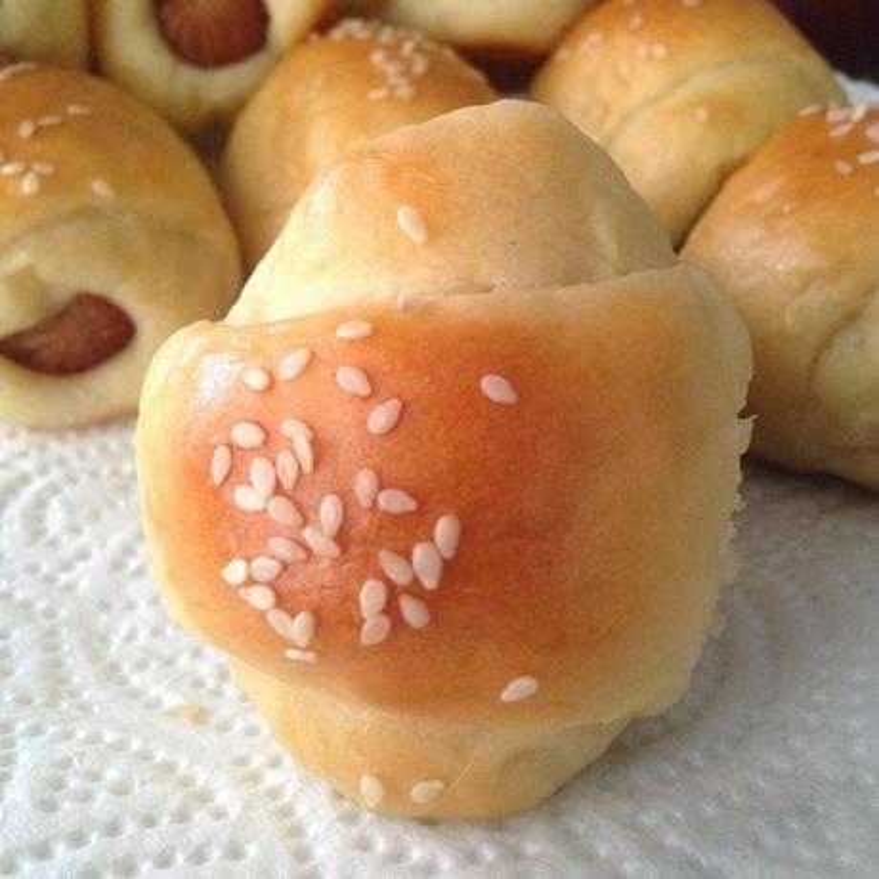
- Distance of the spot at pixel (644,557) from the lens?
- 16.6 cm
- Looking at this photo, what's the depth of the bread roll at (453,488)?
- 16.1 cm
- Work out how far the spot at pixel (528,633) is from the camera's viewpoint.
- 16.3 cm
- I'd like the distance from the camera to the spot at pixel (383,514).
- 16.2 cm
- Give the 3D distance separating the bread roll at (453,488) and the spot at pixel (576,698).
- 2.3 cm
